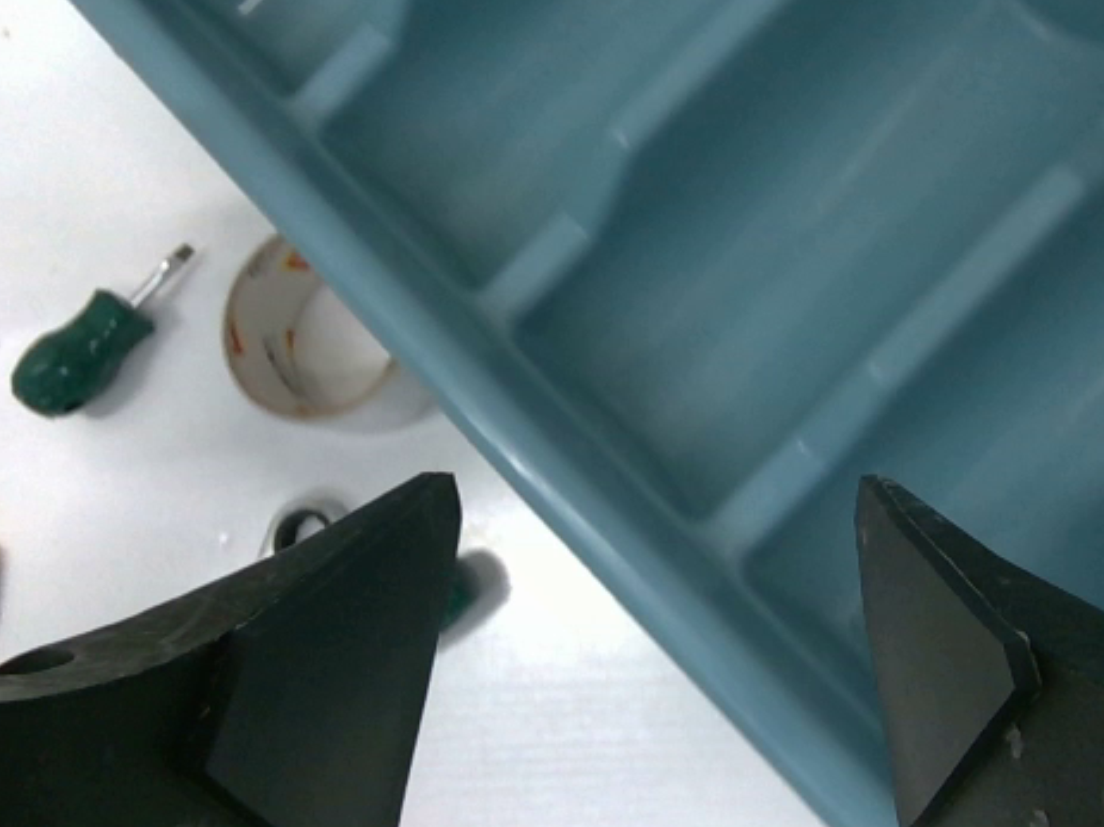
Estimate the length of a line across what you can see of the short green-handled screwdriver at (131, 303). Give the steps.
Actual size ≈ 9.6 cm
Opposite edges: (29, 407), (189, 246)
Apparent size = sqrt((189 - 29)^2 + (407 - 246)^2) = 227 px
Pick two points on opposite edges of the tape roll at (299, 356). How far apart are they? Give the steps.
Actual size ≈ 8.2 cm
Opposite edges: (234, 283), (370, 430)
Apparent size = sqrt((370 - 234)^2 + (430 - 283)^2) = 200 px
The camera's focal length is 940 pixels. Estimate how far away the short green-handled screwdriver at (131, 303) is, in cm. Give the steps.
Depth = focal length * actual size / apparent size = 940 * 9.6 / 227 = 39.8 cm
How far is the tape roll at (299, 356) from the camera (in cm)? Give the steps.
Depth = focal length * actual size / apparent size = 940 * 8.2 / 200 = 38.5 cm
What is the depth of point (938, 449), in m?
0.34
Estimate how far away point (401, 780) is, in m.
0.12
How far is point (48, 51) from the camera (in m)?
0.47
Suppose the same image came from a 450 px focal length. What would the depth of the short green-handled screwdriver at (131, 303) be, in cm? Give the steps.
Depth = focal length * actual size / apparent size = 450 * 9.6 / 227 = 19.0 cm
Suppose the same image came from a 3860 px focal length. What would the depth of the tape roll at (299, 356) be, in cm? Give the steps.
Depth = focal length * actual size / apparent size = 3860 * 8.2 / 200 = 158.3 cm
